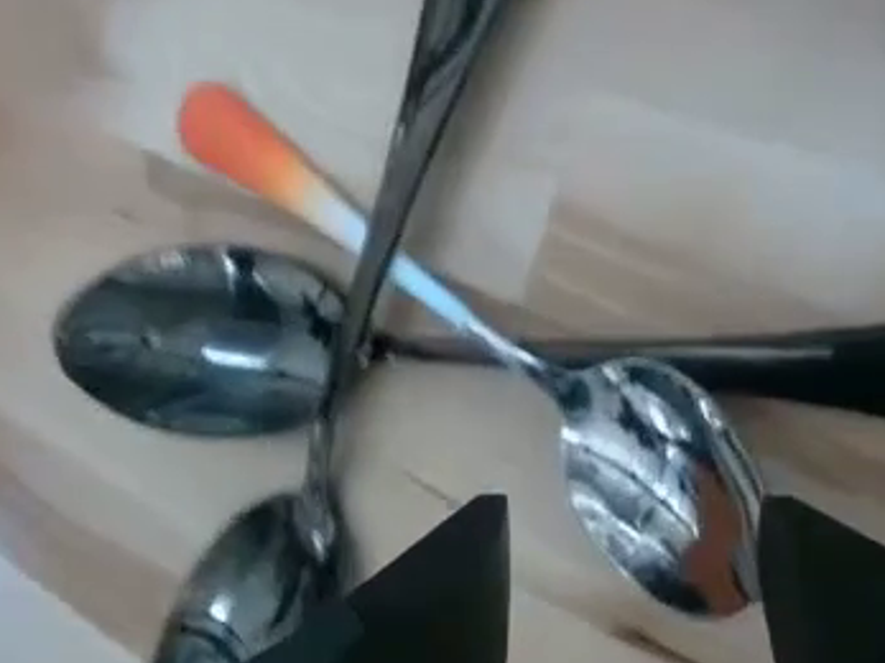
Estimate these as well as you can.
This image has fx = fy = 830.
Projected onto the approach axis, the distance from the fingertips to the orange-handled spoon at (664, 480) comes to 2.9 centimetres.
